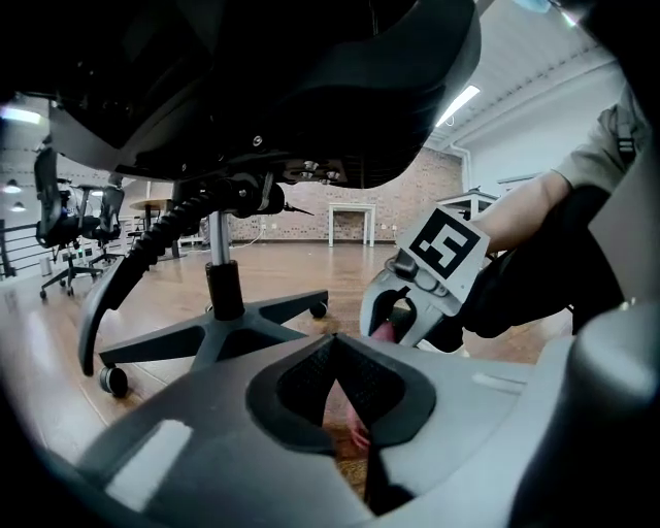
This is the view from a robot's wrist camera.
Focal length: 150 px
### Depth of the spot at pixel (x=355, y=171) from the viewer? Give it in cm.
14.7 cm

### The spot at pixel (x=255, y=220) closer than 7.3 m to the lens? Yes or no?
Yes

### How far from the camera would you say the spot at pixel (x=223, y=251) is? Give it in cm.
19.9 cm

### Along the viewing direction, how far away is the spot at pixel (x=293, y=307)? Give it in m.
0.342 m

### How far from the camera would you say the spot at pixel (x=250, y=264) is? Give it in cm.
131.1 cm

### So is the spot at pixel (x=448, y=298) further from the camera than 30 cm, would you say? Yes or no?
No

